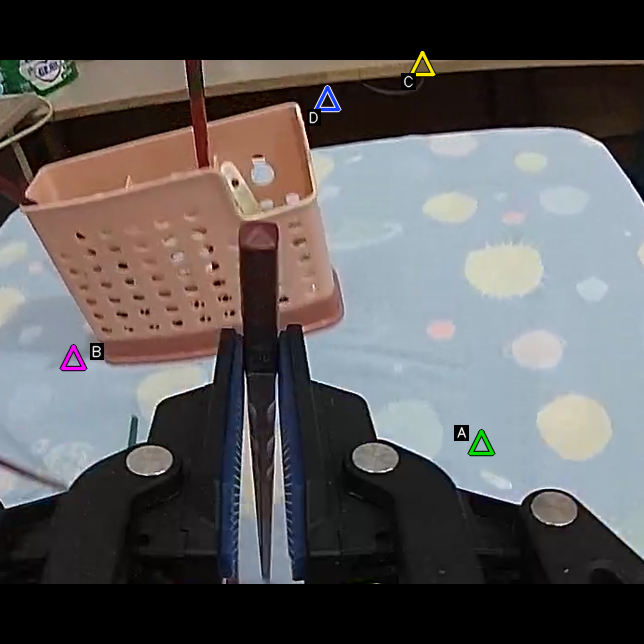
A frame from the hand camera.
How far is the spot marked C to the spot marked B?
529mm.
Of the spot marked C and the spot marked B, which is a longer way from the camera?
The spot marked C.
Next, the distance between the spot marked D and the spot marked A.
645mm.
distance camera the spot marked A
327mm.
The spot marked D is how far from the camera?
822mm.
